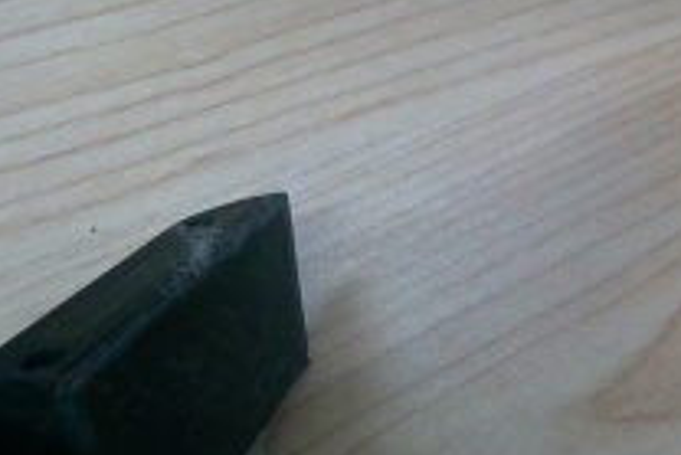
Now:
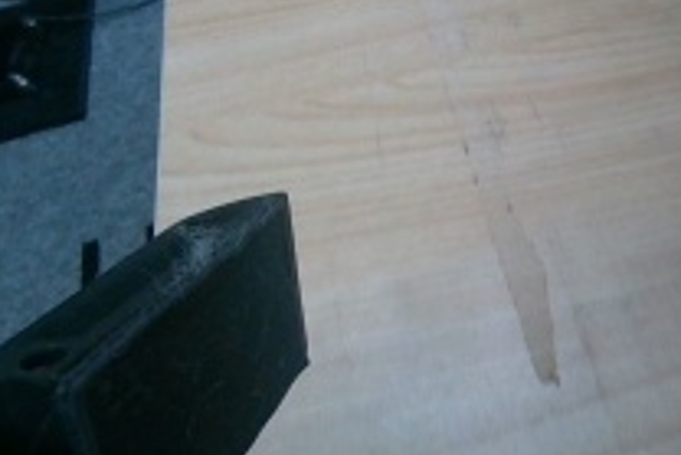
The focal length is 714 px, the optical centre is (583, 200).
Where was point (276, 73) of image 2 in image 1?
out of view
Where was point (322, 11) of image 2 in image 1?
out of view
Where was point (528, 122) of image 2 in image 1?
out of view
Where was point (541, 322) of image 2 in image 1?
out of view
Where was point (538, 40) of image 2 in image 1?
out of view
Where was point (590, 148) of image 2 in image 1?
out of view
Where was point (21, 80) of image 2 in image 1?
out of view
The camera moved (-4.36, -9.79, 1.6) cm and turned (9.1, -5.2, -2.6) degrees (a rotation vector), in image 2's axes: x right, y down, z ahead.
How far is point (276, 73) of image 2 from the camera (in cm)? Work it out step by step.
Match in image 1: out of view, so can't triangulate
Estimated depth ≈ 20.0 cm
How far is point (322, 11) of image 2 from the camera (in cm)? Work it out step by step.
Match in image 1: out of view, so can't triangulate
Estimated depth ≈ 21.4 cm
